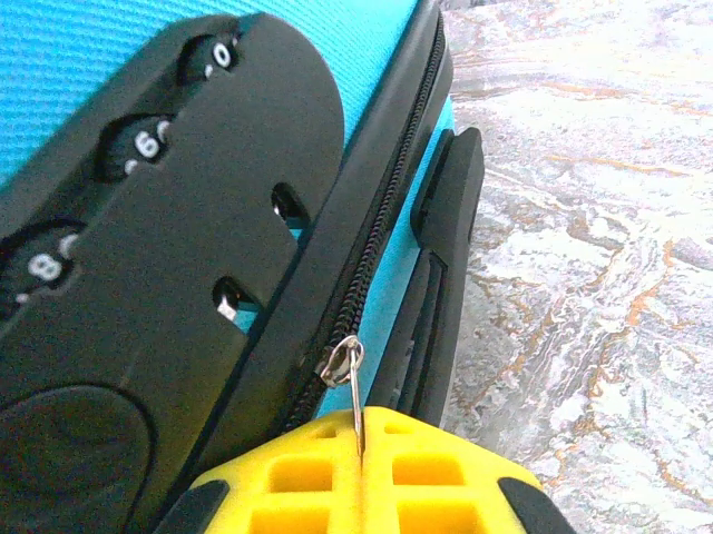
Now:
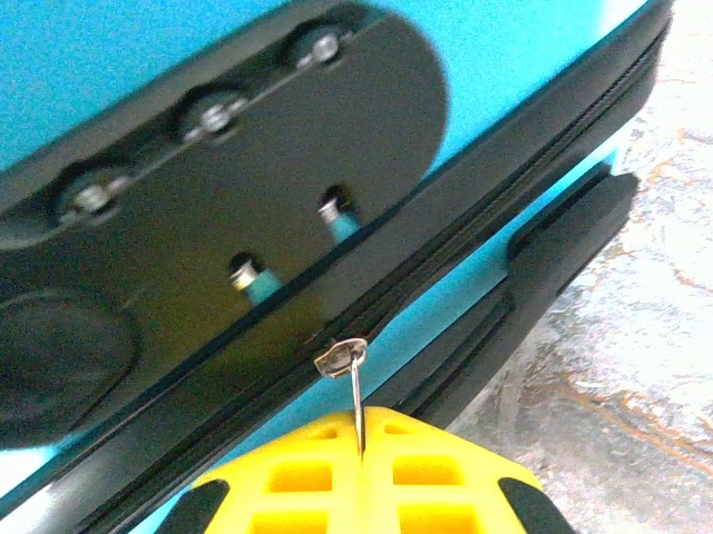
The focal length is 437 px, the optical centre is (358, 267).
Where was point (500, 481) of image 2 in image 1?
on the gripper
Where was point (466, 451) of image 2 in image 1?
on the gripper
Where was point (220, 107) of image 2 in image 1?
moved
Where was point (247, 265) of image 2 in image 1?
moved
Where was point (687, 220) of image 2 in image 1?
[676, 385]
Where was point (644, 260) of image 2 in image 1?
[620, 443]
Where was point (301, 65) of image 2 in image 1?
moved
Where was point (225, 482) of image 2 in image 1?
on the gripper
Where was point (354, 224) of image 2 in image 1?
moved
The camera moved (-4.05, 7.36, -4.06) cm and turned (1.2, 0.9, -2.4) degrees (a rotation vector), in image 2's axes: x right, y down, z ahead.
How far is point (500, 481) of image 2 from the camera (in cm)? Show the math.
Same point in image 1: it moves with the camera, so can't triangulate
Estimated depth ~ 6.2 cm
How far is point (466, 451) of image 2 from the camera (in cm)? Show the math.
Same point in image 1: it moves with the camera, so can't triangulate
Estimated depth ~ 7.2 cm
